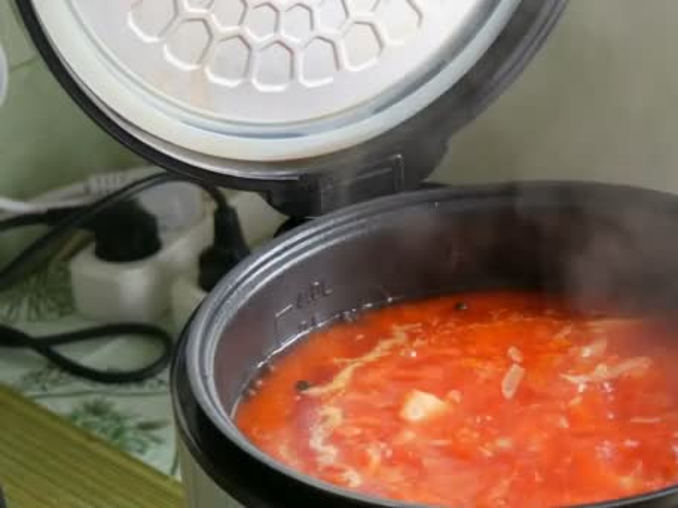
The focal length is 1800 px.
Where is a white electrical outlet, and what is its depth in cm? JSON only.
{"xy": [161, 269], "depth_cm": 96.1}
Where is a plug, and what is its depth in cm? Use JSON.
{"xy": [222, 248], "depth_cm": 92.9}
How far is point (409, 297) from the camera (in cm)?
83.2
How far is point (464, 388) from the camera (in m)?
0.780
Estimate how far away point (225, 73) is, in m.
0.764
